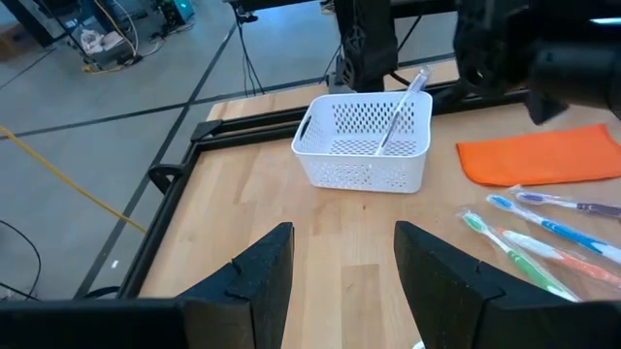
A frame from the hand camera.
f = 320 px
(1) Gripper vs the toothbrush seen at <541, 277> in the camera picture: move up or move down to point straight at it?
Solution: down
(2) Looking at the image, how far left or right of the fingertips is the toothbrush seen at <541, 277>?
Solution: 9.3 in to the right
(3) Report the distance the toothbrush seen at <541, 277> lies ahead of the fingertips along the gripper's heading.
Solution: 7.2 in
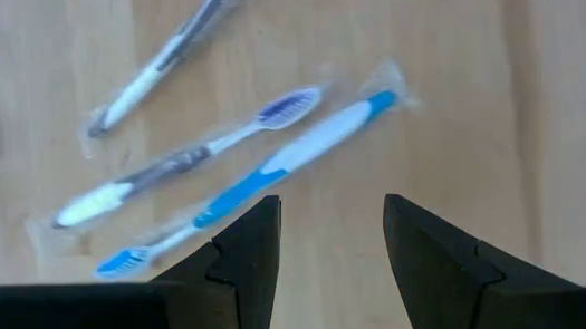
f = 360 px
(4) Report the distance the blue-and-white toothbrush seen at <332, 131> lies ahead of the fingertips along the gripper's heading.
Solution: 2.5 in
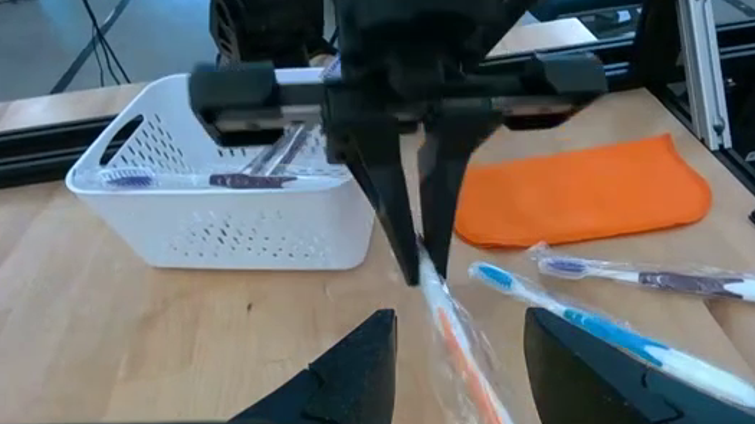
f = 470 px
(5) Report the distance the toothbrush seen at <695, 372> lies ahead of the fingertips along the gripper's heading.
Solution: 4.8 in
